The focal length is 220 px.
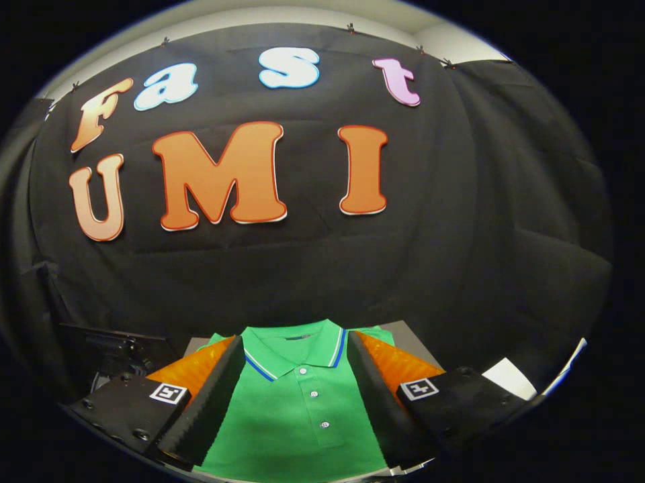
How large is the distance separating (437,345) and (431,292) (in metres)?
0.455

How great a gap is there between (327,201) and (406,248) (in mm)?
358

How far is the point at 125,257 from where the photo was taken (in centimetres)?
52.1

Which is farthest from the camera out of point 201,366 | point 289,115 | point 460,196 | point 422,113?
point 460,196

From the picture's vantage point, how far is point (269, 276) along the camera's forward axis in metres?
0.668

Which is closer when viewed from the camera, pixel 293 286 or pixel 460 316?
pixel 293 286

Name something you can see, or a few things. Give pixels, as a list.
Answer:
- green polo shirt (300, 402)
- grey table (414, 342)

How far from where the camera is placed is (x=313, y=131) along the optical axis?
566 millimetres

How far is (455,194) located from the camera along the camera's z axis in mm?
749

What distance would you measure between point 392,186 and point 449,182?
293 millimetres

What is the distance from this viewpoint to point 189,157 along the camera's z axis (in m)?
0.493

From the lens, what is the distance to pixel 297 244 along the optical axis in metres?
0.658

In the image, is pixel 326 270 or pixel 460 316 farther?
pixel 460 316

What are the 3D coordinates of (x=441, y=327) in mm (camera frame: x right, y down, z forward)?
(665, 526, 957)

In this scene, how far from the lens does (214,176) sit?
0.533 meters

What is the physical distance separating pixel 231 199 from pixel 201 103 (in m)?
0.387

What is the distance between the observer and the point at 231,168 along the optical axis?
53.8cm

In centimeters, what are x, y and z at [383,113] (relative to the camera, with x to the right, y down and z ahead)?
(22.9, -50.4, 59.4)
